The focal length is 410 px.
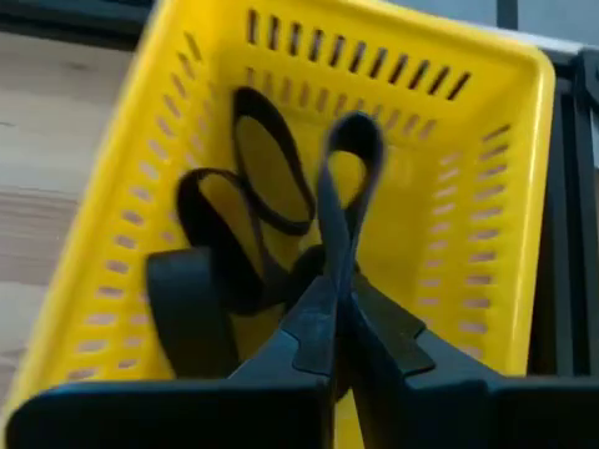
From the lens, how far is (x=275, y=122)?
0.150 meters

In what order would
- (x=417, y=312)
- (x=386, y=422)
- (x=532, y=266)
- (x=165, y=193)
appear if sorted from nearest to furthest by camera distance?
(x=386, y=422) → (x=532, y=266) → (x=165, y=193) → (x=417, y=312)

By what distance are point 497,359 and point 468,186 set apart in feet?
0.196

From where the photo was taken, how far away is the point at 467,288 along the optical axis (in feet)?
0.412

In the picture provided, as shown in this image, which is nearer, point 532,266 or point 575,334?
point 532,266

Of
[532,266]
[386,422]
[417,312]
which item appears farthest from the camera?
[417,312]

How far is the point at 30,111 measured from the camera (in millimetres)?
157

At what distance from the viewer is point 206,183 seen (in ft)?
0.498

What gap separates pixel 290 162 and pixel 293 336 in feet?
0.315

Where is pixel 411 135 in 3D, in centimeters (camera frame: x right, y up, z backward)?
(4.4, 3.5, -15.8)

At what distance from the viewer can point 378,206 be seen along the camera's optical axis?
0.527 feet

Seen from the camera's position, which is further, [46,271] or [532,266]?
[46,271]

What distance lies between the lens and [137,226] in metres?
0.116

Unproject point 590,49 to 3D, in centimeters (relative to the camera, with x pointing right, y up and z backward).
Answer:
(12.1, 7.3, -16.5)

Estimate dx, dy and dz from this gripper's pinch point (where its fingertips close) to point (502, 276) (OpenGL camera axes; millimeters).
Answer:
(45, 4, -4)

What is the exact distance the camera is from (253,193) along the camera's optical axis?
148 millimetres

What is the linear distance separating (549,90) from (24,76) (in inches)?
7.42

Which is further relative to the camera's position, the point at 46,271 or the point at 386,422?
the point at 46,271

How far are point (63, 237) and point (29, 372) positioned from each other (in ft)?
0.239

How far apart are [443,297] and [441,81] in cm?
7.2

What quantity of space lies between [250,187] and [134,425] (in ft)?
0.387

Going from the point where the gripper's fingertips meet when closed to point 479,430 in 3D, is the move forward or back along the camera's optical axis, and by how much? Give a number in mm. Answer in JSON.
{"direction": "back", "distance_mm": 70}

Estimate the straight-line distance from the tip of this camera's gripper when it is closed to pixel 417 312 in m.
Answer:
0.053

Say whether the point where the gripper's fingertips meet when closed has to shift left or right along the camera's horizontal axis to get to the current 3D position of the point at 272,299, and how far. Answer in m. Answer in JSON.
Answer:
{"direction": "left", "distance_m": 0.022}

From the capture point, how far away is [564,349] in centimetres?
14.2

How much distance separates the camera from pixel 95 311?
10.3cm

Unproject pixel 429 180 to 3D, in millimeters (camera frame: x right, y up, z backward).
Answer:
(52, 18, -161)
